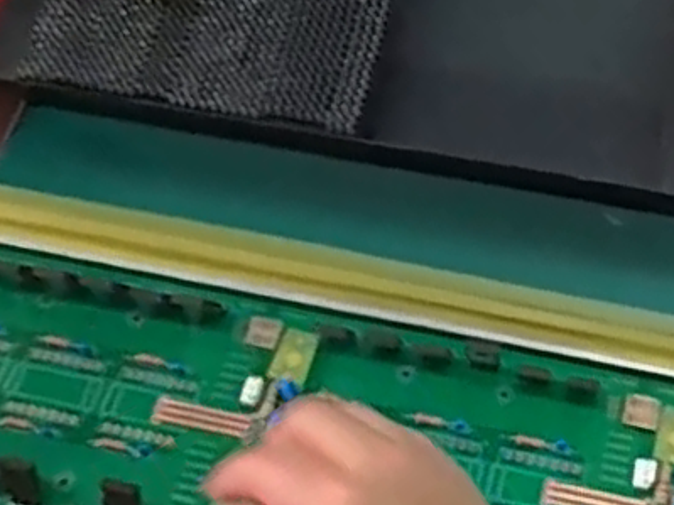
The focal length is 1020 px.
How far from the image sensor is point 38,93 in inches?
21.61

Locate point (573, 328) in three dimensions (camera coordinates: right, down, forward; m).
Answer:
(0.110, 0.035, 0.461)

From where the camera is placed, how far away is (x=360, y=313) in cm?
48.1

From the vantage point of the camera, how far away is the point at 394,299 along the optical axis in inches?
18.81

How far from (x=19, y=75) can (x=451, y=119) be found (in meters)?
0.218

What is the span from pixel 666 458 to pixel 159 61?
0.312 meters

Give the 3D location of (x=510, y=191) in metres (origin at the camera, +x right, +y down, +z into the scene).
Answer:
(0.087, -0.030, 0.499)

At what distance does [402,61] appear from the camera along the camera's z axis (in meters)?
0.512

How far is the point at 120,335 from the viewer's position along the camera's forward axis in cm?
50.5

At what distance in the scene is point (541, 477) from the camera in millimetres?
440

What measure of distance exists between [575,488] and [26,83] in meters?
0.337

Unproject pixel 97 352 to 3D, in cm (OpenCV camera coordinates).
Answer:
(-10.8, 4.6, 50.0)

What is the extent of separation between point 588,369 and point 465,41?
0.177m

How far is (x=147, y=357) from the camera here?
1.628 feet

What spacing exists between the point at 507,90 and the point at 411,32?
5.8 centimetres

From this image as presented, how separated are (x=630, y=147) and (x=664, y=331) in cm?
9.0

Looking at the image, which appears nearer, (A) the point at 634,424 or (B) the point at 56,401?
(A) the point at 634,424

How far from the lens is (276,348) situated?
1.590 feet

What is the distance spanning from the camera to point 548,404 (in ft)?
1.485

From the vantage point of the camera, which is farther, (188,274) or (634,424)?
(188,274)

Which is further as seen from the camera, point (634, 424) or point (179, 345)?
point (179, 345)
